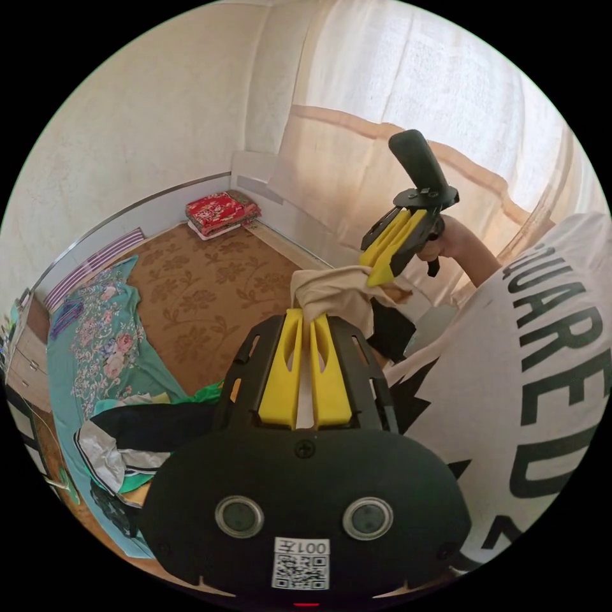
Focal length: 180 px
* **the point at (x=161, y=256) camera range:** 115 centimeters
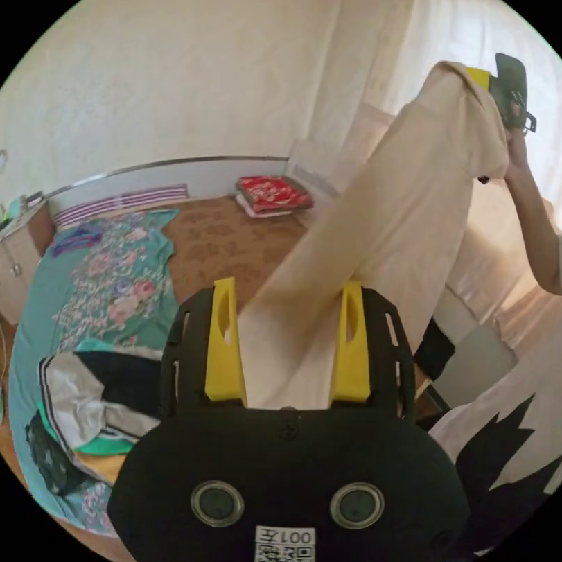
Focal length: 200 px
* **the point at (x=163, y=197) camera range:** 155 centimeters
